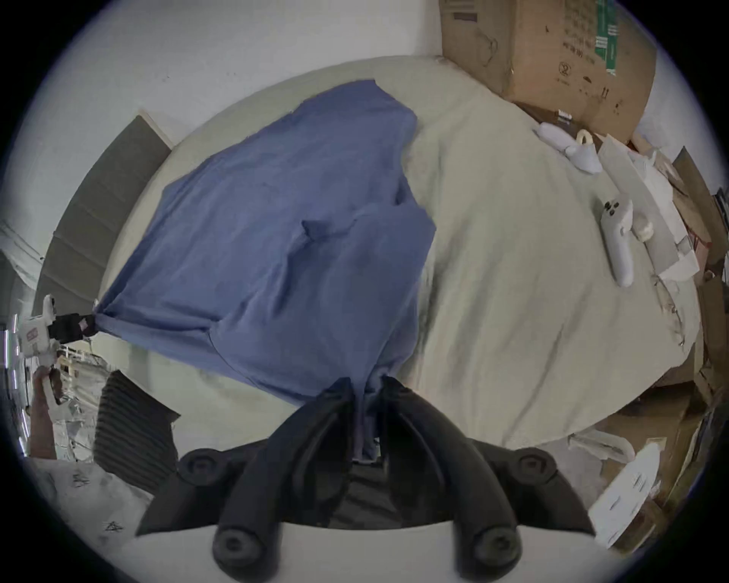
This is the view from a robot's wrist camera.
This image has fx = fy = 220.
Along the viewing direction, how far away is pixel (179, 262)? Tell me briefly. Somewhere near 26.9 cm.
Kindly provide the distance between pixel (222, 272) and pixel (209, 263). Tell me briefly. 4.0 cm or so.
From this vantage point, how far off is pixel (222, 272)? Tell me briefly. It's about 23.6 cm away.
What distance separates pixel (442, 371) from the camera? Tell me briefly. About 16.4 cm from the camera.
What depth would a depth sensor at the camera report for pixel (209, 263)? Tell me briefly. Pixel (209, 263) sits about 24.8 cm away.
